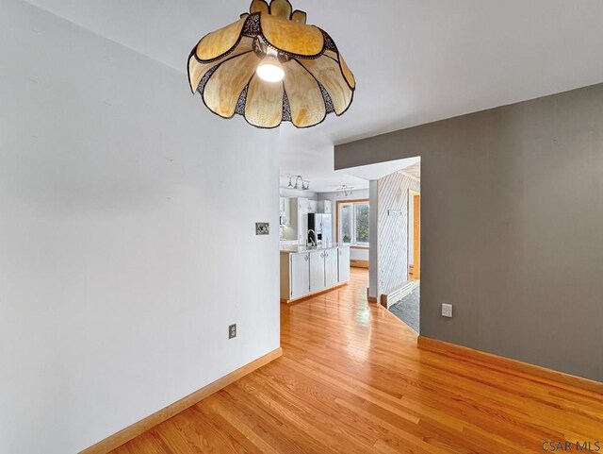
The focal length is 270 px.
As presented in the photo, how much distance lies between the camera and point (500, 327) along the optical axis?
252 centimetres

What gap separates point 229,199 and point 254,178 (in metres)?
0.35

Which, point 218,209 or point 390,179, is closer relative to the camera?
point 218,209

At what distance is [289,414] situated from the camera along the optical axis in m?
1.87

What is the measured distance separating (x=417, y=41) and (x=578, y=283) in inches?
90.1

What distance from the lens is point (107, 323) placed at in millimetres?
1604

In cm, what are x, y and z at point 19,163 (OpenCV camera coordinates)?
(-140, -31, 133)

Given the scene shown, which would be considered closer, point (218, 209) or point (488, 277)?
point (218, 209)

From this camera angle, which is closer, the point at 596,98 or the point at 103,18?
the point at 103,18

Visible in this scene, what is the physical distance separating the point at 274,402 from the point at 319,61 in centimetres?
219

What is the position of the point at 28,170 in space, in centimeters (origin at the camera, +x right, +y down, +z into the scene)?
(-138, -29, 136)

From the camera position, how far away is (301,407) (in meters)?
1.94

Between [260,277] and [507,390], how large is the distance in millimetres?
2223

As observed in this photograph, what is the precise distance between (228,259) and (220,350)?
0.74 metres

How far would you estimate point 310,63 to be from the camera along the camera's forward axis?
3.49 feet

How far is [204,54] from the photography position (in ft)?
2.62

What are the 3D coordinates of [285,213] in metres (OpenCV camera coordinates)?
(-0.45, -0.38, 7.68)

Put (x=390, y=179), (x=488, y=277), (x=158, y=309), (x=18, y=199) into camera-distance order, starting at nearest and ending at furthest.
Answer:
1. (x=18, y=199)
2. (x=158, y=309)
3. (x=488, y=277)
4. (x=390, y=179)

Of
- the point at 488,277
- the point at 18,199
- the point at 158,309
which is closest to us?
the point at 18,199

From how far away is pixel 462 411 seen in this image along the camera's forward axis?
1.90 m

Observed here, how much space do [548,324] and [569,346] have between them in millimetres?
202

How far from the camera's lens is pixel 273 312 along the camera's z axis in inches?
104

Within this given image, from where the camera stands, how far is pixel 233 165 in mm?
2275
